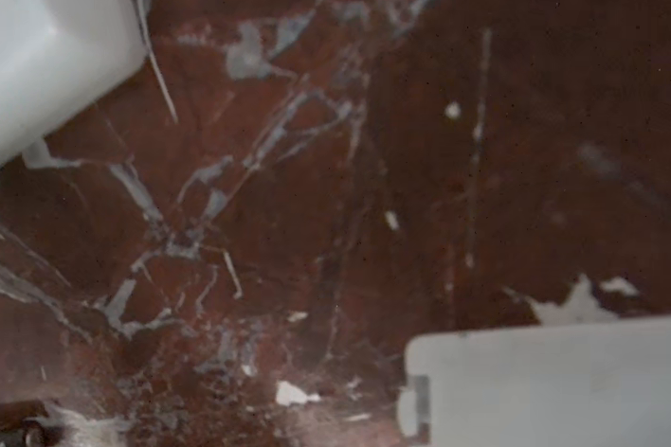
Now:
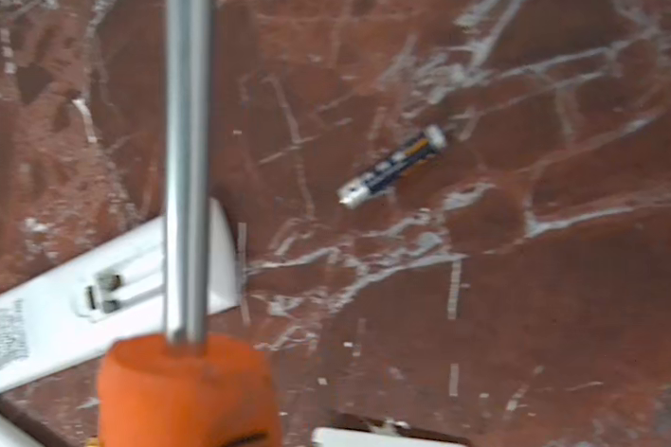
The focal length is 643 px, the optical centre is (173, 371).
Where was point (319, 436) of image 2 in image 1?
[421, 358]
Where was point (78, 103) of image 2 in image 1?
out of view
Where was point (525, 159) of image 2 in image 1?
out of view
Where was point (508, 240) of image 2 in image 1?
out of view
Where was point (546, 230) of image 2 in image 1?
out of view
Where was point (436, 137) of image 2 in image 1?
out of view
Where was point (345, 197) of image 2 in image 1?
out of view
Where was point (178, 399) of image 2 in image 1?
moved
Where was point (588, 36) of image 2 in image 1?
out of view
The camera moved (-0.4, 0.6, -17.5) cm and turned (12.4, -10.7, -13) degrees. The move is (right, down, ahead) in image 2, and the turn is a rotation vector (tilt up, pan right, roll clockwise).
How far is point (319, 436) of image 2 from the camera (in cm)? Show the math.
Same point in image 1: (421, 358)
Lens distortion: small
With the camera's turn undone = (421, 358) rotated by (-12.4, 10.7, 13) degrees = (560, 583)
Shift in x = 560 - 319 = 241 px
Pixels from centre = 560 - 173 = 387 px
Depth = (focal length * move right - pixels from centre * move ahead) / shift = (643 * (-0.4) - 387 * (-17.5)) / 241 = (-257.2 - (-6772.5)) / 241 = 6515.3 / 241 = 27.0 cm
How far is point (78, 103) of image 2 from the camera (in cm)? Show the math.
Same point in image 1: out of view, so can't triangulate
Estimated depth: about 35.4 cm
